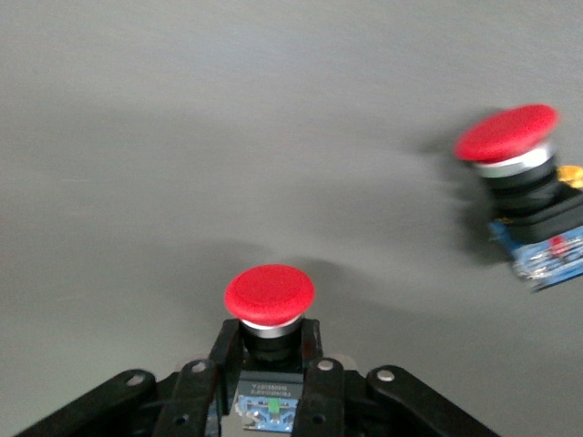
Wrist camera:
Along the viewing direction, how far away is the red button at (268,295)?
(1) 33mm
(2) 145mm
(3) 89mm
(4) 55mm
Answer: (2) 145mm
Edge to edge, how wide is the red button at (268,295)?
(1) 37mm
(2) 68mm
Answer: (1) 37mm
